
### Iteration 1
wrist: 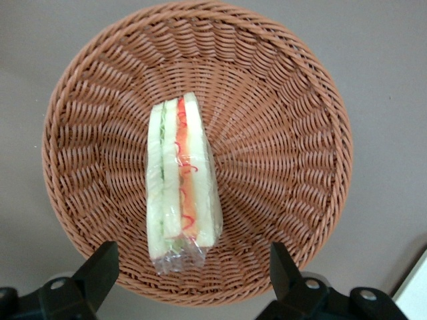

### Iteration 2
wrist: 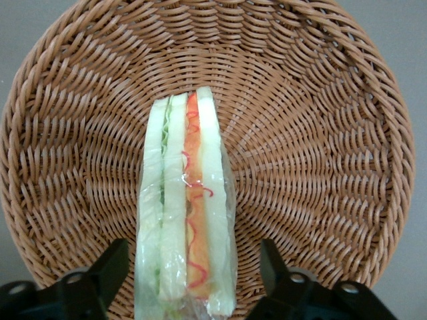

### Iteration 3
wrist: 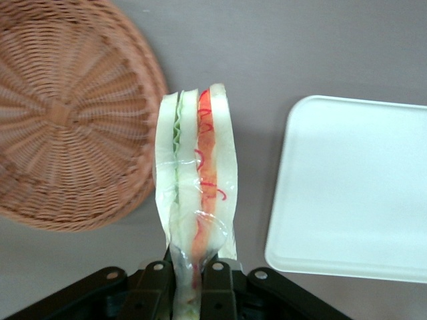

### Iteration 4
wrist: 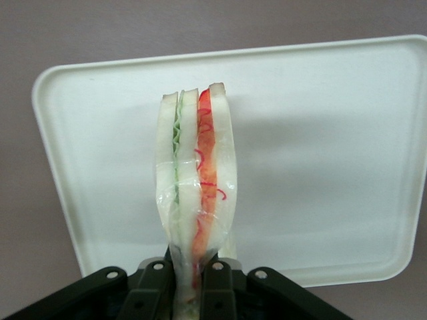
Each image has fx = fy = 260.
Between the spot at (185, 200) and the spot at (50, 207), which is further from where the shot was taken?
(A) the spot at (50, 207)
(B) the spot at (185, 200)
A
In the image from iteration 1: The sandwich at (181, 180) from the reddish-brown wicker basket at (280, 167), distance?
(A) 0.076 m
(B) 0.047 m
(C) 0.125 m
C
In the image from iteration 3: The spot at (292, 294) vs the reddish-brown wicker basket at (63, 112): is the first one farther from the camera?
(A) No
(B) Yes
A
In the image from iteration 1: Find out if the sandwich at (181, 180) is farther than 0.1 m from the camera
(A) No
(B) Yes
B
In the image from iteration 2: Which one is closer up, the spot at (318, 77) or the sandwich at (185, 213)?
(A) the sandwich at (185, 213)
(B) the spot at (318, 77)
A
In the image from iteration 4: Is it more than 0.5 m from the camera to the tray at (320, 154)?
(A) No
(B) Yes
A
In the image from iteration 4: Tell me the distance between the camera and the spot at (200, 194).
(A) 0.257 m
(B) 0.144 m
B
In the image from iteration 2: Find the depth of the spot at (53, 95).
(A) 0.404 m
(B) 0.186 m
B
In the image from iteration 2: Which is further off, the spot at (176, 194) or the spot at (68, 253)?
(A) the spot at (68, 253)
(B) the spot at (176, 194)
A
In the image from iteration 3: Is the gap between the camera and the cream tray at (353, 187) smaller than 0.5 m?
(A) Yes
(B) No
A
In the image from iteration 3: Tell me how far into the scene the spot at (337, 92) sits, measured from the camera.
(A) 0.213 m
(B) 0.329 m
B
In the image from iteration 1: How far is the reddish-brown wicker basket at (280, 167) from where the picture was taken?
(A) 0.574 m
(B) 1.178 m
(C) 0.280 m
C
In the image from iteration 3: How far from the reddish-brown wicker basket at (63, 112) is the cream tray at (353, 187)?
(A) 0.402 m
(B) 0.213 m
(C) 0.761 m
A
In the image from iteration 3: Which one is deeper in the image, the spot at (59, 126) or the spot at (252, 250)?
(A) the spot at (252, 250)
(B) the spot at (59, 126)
A
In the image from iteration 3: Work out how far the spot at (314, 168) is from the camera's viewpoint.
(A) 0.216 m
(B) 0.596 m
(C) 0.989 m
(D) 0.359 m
D
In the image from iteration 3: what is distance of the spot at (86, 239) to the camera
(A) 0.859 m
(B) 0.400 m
B
